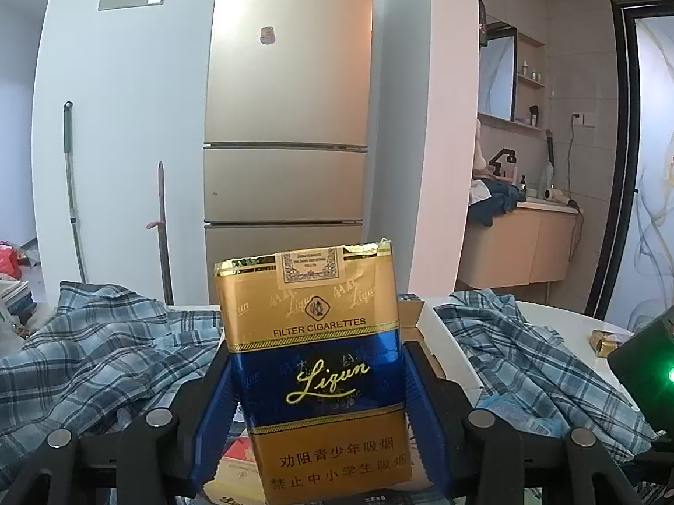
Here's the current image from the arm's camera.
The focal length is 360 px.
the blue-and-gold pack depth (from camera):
10.5 centimetres
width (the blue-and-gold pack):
5.2 centimetres
